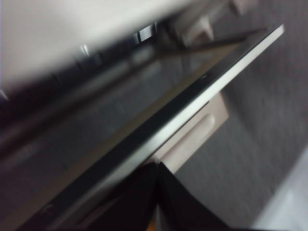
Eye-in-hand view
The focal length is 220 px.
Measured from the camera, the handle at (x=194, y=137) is 15.2 cm away.
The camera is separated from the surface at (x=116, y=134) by 12.1 cm.
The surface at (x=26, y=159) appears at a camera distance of 25.9 cm.
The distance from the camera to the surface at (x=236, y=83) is 41.1 cm.
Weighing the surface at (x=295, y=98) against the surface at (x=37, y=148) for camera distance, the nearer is the surface at (x=37, y=148).
